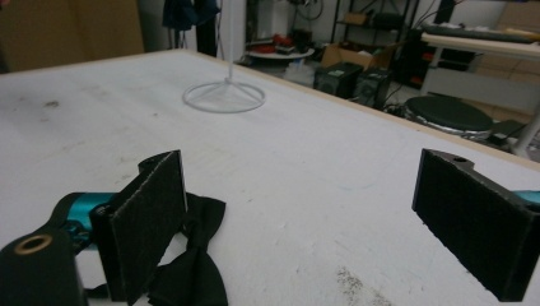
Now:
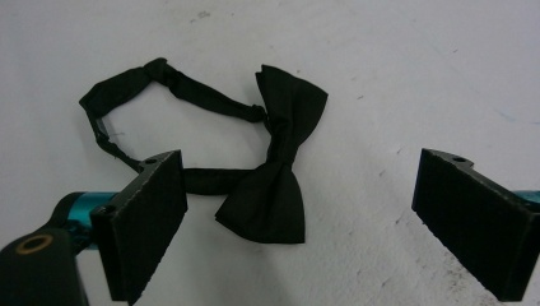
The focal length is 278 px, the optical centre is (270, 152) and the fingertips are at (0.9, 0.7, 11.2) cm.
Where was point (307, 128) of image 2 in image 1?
[214, 224]
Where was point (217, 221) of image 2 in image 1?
[150, 304]
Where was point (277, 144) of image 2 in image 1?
[191, 237]
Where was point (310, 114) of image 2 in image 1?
[214, 215]
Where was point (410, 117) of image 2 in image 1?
[287, 204]
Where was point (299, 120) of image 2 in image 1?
[207, 220]
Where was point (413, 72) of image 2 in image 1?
[281, 178]
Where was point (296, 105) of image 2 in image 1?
[203, 211]
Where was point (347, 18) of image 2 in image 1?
[230, 159]
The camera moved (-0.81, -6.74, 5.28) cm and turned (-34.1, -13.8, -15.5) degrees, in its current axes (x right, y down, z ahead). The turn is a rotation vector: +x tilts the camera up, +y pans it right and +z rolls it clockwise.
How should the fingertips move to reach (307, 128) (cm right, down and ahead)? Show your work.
Match in image 1: (214, 224)
Lens distortion: small
Without the rotation = (214, 224) rotated by (34.1, 13.8, 15.5) degrees = (288, 46)
Shift in y = 46 - 128 = -82 px
Pixels from centre = 46 - 152 = -106 px
Depth = (focal length * move down - pixels from centre * move ahead) / shift = (278 * (-6.74) - (-106) * 5.28) / (-82) = (-1873.72 - (-559.68)) / (-82) = -1314.04 / (-82) = 16.0 cm
Right of the camera = (x - centre x) * depth / focal length = (307 - 270) * 16.0 / 278 = 2.1 cm
Down from the camera = (y - centre y) * depth / focal length = (128 - 152) * 16.0 / 278 = -1.4 cm
From the fingertips = (right, down, depth) - fingertips = (2.1, -1.4, 16.0) - (0.9, 0.7, 11.2) = (1.2, -2.1, 4.8) cm
Between the fingers? no
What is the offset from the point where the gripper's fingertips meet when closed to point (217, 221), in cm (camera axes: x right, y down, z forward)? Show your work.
Match in image 1: (150, 304)
Lens distortion: small
Without the rotation = (150, 304) rotated by (34.1, 13.8, 15.5) degrees = (222, 100)
Shift in y = 100 - 221 = -121 px
Pixels from centre = 100 - 152 = -52 px
Depth = (focal length * move down - pixels from centre * move ahead) / shift = (278 * (-6.74) - (-52) * 5.28) / (-121) = (-1873.72 - (-274.56)) / (-121) = -1599.16 / (-121) = 13.2 cm
Right of the camera = (x - centre x) * depth / focal length = (217 - 270) * 13.2 / 278 = -2.5 cm
Down from the camera = (y - centre y) * depth / focal length = (221 - 152) * 13.2 / 278 = 3.3 cm
From the fingertips = (right, down, depth) - fingertips = (-2.5, 3.3, 13.2) - (0.9, 0.7, 11.2) = (-3.4, 2.6, 2.0) cm
Between the fingers? no
